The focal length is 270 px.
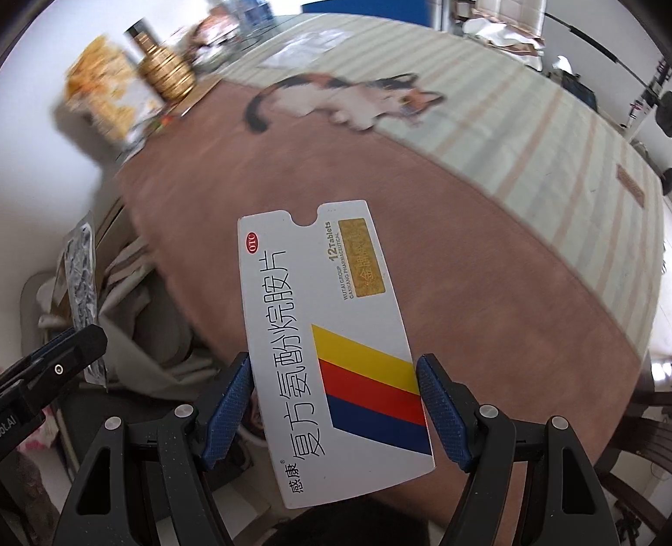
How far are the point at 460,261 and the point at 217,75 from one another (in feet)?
1.988

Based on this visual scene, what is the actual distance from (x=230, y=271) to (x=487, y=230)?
10.65 inches

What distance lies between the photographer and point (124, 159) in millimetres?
421

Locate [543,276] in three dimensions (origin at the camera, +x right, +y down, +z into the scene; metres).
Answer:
(0.209, 0.001, 0.211)

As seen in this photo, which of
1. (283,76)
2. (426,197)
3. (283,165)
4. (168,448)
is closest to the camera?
(168,448)

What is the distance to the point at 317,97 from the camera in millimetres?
339

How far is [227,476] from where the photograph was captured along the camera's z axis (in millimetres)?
662

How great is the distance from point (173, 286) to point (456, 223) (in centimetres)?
32.7

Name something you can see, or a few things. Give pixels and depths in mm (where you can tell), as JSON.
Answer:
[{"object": "patterned box", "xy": [107, 96]}, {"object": "gold-coloured jar", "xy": [166, 67]}, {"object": "brown table", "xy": [425, 269], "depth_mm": 236}, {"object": "white medicine box", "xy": [333, 356], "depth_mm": 111}]

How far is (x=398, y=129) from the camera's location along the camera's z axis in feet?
0.960

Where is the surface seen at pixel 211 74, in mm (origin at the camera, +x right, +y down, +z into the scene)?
(-285, -466, 446)

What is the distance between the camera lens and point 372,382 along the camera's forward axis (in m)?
0.107

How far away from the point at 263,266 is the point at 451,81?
41.5 centimetres

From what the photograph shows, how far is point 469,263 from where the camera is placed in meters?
0.231

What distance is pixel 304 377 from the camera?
0.349ft

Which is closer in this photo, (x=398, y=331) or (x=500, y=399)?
(x=398, y=331)

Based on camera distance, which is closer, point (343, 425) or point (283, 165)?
point (343, 425)

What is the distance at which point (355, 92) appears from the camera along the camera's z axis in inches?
12.99
